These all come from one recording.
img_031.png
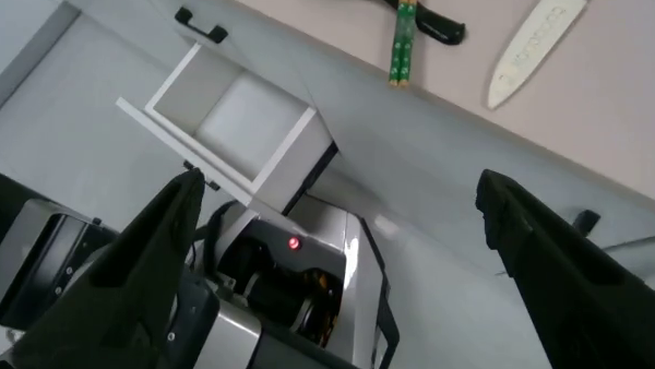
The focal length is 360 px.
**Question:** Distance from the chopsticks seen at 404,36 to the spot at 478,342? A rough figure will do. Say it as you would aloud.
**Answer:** Eighty-seven centimetres

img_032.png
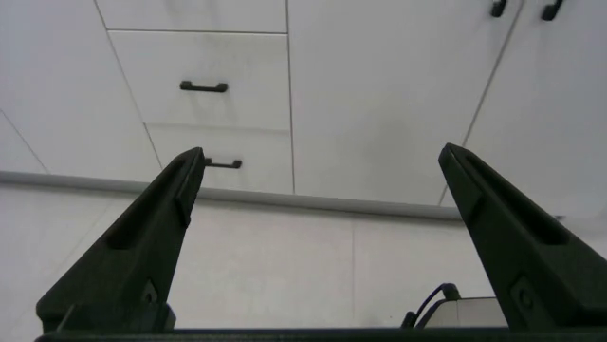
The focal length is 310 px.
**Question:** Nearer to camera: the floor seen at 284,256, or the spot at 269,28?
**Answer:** The spot at 269,28

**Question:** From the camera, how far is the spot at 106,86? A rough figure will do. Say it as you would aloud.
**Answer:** Seventy centimetres

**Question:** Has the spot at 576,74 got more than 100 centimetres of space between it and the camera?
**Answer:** No

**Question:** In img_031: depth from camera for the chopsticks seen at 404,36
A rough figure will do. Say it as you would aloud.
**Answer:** Twenty-six centimetres

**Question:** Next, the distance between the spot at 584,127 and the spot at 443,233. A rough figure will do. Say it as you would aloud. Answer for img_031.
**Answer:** Sixty-two centimetres

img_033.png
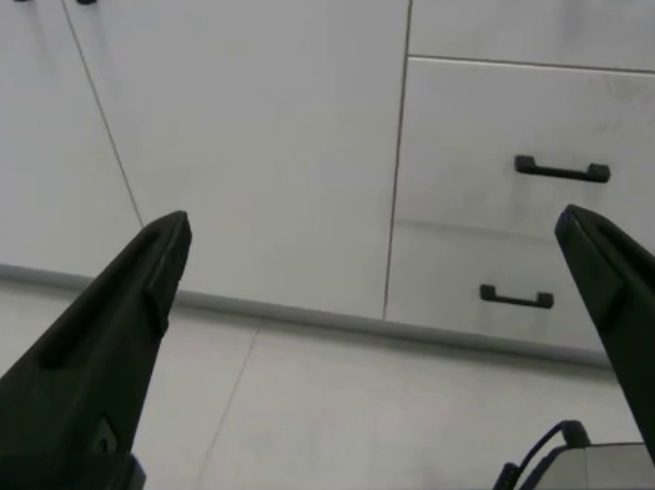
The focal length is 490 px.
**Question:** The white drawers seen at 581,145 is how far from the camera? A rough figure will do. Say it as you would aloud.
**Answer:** Fifty-two centimetres

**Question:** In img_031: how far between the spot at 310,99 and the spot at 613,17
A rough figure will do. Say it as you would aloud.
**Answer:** Thirty-six centimetres

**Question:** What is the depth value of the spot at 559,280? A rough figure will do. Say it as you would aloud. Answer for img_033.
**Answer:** Sixty-four centimetres

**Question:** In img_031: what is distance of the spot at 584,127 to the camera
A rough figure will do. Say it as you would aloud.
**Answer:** Twenty-four centimetres

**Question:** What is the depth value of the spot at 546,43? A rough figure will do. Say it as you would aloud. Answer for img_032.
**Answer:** Fifty-four centimetres

